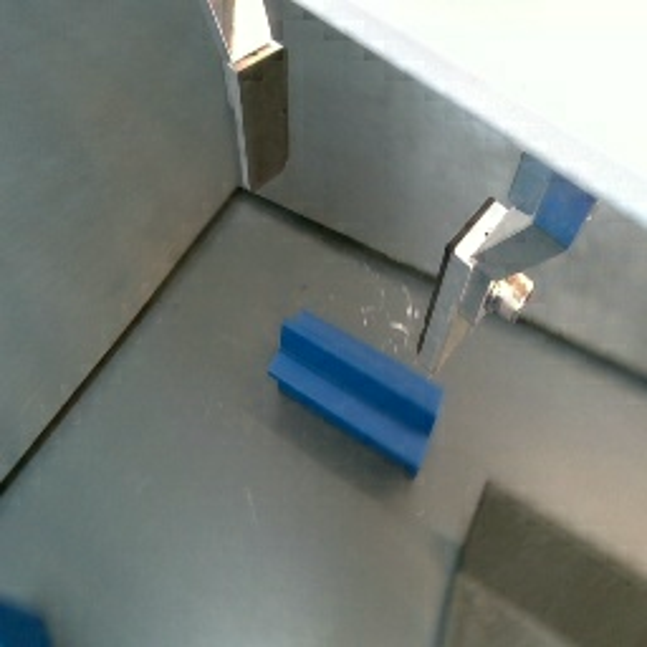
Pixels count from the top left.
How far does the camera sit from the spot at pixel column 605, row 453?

Looks like 24.4cm.

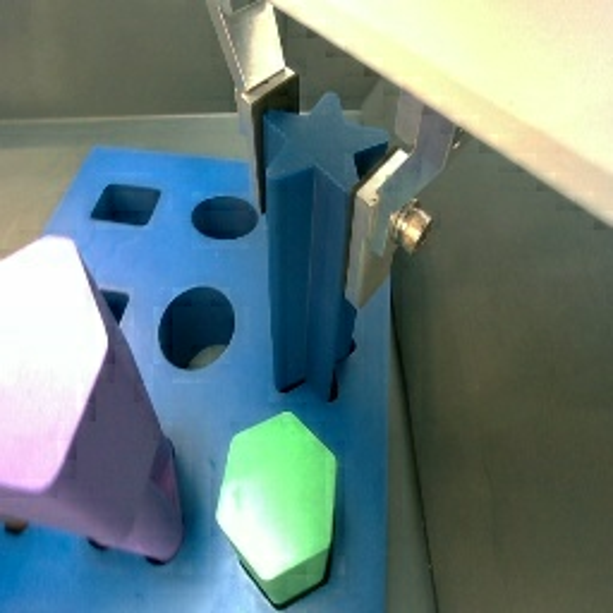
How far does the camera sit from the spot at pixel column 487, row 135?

Looks like 7.0cm.

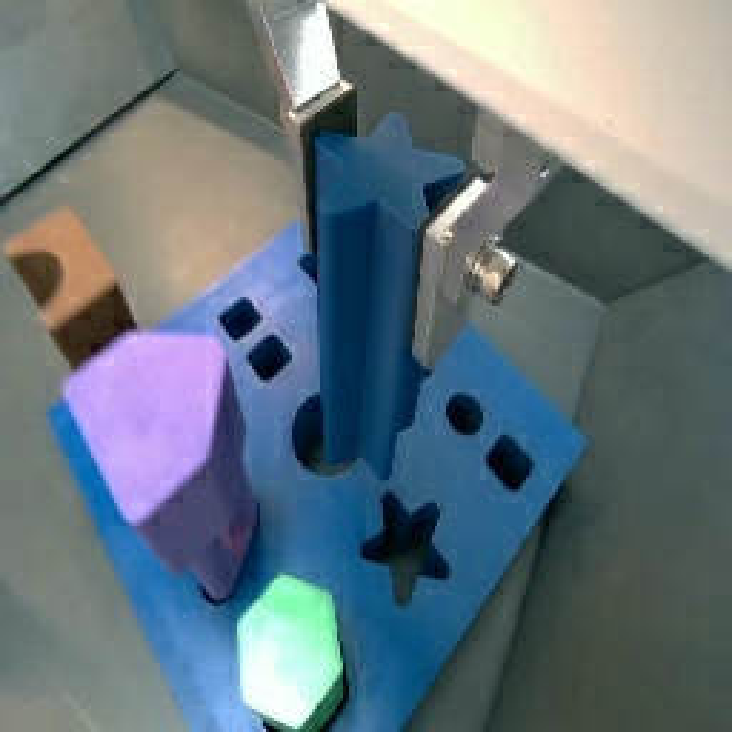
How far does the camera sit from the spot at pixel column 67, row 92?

Looks like 45.5cm.

